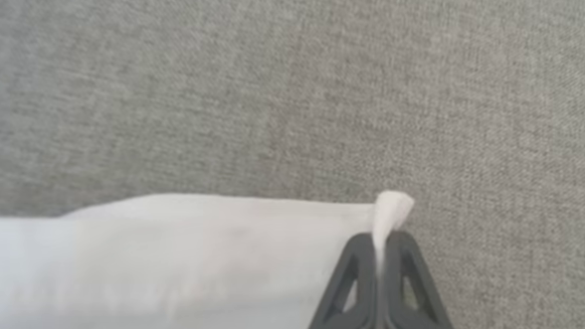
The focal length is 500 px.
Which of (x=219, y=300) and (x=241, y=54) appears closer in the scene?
(x=219, y=300)

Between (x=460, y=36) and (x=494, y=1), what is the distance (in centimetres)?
1.7

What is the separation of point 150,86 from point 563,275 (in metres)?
0.102

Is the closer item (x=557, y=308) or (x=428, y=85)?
(x=557, y=308)

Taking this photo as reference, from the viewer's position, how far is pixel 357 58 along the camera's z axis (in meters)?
0.124

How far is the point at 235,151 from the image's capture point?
0.113 metres

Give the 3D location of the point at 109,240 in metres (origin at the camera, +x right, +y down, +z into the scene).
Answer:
(-0.036, 0.016, 0.106)

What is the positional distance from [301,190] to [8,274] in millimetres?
58

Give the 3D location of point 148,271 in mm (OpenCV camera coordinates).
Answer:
(-28, 21, 104)

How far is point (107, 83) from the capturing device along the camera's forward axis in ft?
0.392

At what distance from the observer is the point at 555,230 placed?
0.106 meters

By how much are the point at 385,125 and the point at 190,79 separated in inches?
1.76

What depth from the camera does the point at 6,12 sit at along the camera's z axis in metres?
0.126

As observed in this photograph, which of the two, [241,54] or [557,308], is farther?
[241,54]

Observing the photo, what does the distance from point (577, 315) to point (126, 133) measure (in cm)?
10.7

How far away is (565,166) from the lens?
0.371ft

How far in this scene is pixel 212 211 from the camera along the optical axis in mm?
108

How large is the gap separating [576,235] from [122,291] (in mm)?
100

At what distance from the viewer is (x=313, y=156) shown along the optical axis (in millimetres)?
113

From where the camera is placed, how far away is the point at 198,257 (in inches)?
4.12

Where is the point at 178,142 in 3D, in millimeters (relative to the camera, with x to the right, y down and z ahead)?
(-23, -4, 114)
